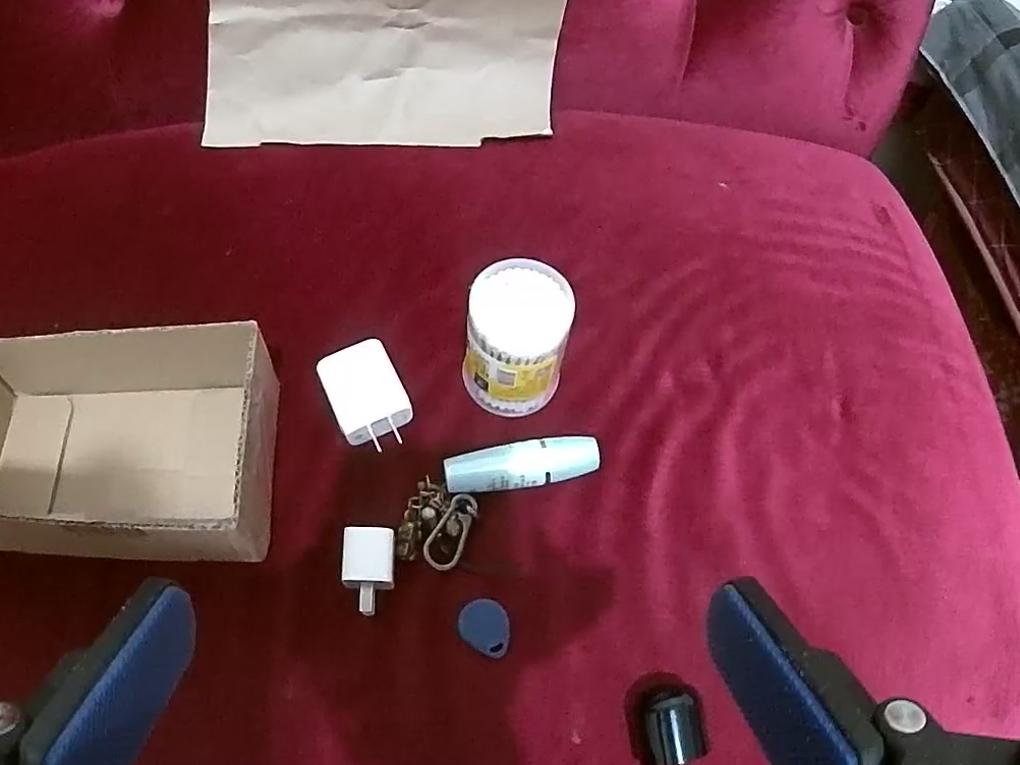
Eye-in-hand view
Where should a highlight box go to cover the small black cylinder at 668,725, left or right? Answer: Right.
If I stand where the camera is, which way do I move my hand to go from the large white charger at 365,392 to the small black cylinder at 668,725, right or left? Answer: Right.
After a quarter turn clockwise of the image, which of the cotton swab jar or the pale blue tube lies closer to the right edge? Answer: The cotton swab jar.
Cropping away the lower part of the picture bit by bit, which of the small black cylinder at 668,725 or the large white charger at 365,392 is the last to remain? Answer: The large white charger.
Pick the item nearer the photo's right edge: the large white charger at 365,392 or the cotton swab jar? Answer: The cotton swab jar.
